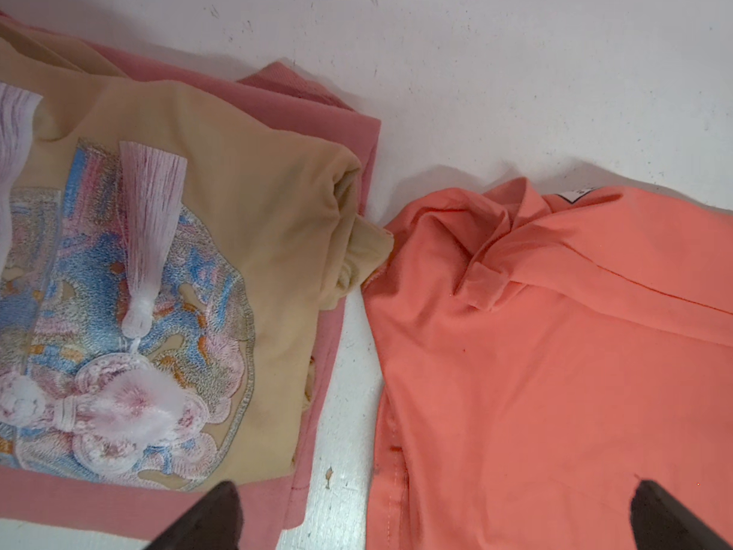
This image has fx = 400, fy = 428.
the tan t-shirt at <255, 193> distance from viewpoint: 177 mm
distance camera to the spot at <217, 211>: 183 mm
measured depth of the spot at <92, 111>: 173 mm
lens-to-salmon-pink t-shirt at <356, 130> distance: 208 mm
